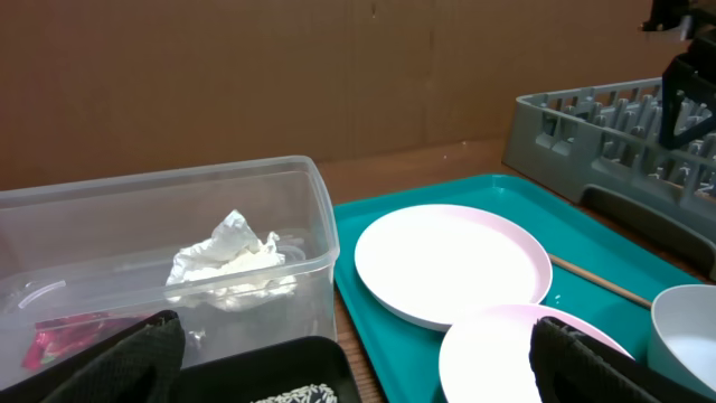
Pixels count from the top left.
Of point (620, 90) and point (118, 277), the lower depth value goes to point (118, 277).
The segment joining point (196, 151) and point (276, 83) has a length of 16.1 cm.
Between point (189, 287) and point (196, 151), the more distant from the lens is point (196, 151).
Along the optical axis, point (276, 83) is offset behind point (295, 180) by 16.9 cm.
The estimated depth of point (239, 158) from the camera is 57.7 cm.
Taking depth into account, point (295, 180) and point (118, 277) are 20.6 cm apart.
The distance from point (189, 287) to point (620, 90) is 71.9 cm.
